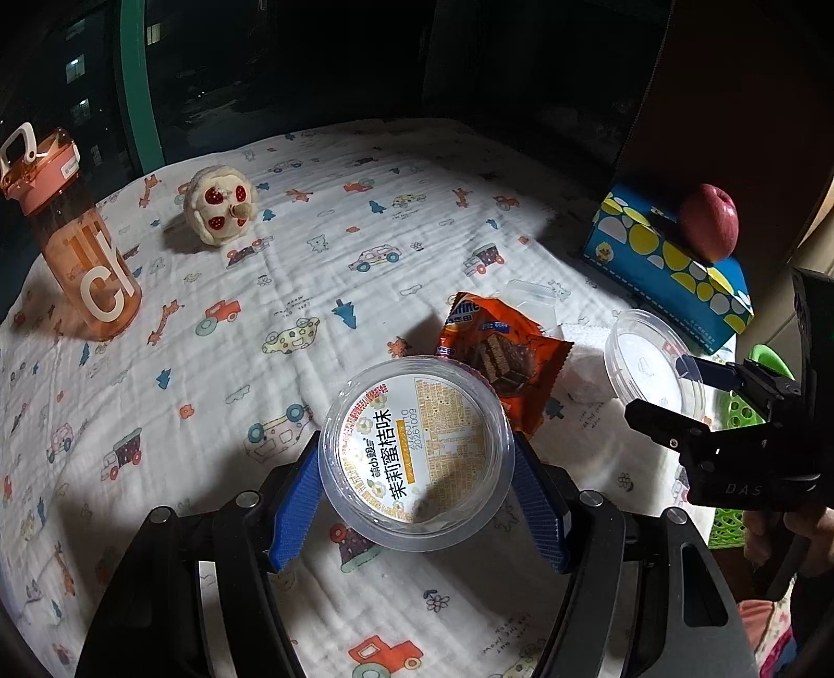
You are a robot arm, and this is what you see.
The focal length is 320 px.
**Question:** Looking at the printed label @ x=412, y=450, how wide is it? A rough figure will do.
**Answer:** About 5 centimetres.

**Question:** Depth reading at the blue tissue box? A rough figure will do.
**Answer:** About 29 centimetres.

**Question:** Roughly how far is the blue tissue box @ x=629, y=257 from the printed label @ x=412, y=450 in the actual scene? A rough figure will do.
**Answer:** About 33 centimetres.

